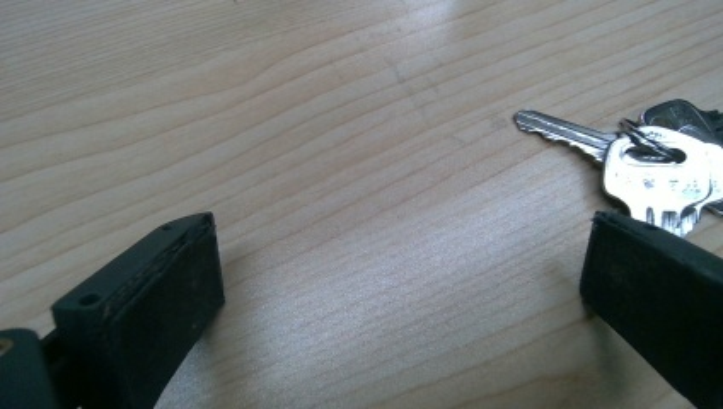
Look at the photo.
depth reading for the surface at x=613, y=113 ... 4.8 inches.
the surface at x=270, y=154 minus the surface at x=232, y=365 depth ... 1.1 inches.
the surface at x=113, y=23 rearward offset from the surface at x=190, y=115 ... 0.8 inches.
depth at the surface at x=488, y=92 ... 4.9 inches.
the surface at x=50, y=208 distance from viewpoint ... 4.2 inches.
